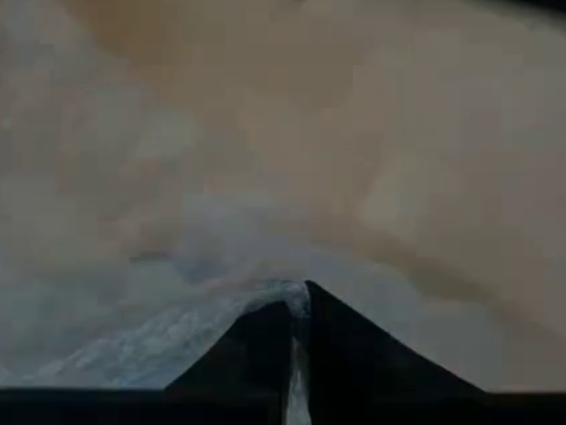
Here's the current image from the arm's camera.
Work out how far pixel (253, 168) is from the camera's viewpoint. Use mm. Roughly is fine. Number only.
257
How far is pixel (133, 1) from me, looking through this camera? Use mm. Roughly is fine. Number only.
293
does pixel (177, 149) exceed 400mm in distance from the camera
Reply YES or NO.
NO
